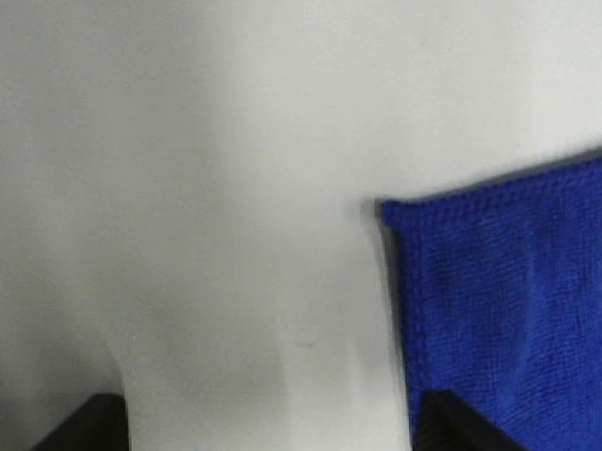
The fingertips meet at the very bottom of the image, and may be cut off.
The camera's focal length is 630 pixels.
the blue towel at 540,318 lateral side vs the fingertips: right
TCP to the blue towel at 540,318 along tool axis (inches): 1.6
